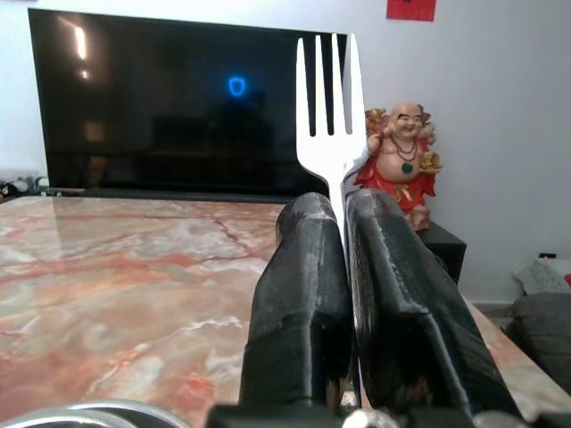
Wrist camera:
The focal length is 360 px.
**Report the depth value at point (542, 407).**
33.1 cm

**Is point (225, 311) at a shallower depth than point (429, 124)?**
yes

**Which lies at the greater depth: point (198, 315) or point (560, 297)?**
point (560, 297)

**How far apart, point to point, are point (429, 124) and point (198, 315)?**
128.9 cm

